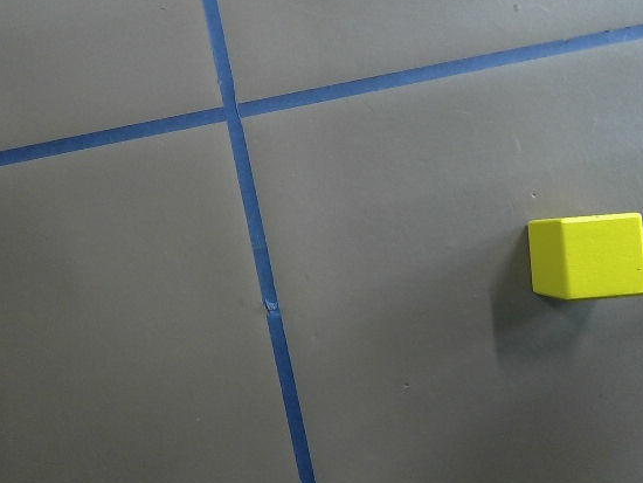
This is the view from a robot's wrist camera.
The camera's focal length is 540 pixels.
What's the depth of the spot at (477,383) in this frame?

about 0.366 meters

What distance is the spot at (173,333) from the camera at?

about 0.359 meters

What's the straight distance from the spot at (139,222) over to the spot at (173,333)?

about 0.077 meters

